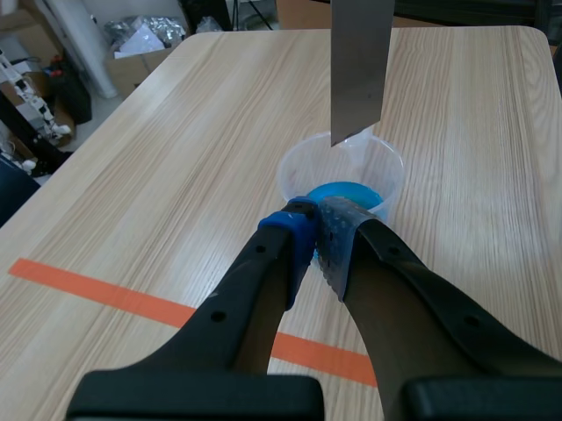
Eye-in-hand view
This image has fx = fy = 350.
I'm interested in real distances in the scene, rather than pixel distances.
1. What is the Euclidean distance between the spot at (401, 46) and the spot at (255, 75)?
9.2 in.
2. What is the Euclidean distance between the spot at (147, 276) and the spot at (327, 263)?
10.2 in.
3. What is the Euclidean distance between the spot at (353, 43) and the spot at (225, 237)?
8.8 in.
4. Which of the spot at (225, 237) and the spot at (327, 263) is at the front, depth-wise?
The spot at (327, 263).
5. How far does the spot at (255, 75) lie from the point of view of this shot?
21.8 in.
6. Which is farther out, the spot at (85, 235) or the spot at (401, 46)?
The spot at (401, 46).
